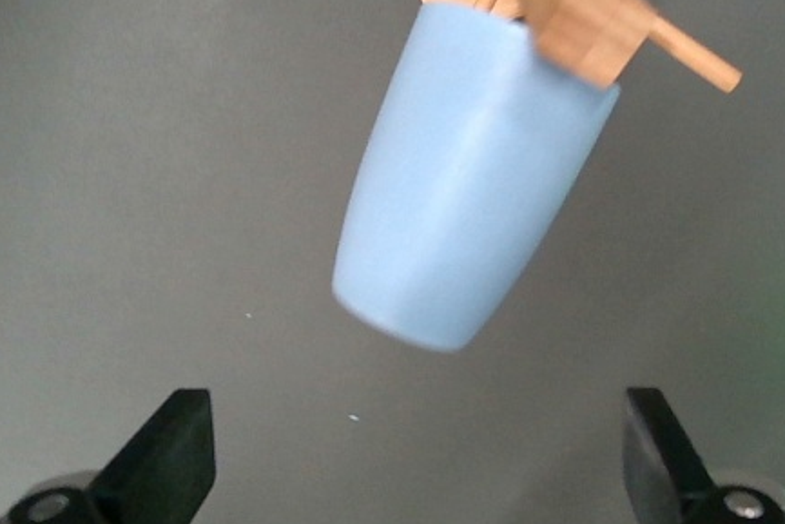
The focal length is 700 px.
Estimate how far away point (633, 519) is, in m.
0.764
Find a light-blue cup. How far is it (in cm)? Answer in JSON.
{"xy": [484, 136], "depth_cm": 21.7}
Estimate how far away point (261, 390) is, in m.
0.697
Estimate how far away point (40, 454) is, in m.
0.745
